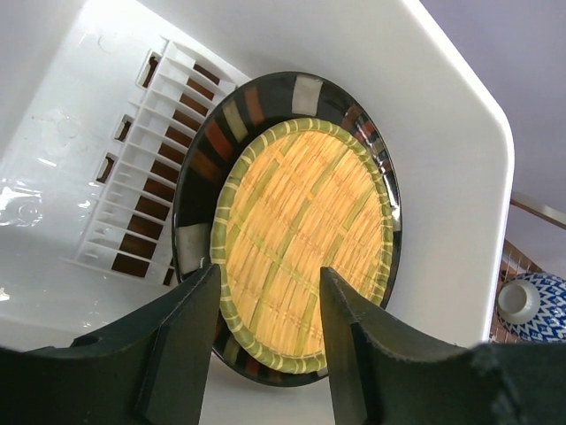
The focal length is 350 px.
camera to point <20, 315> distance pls about 206mm
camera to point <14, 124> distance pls about 206mm
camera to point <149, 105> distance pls about 251mm
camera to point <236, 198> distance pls about 205mm
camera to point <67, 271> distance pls about 222mm
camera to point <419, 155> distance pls about 327mm
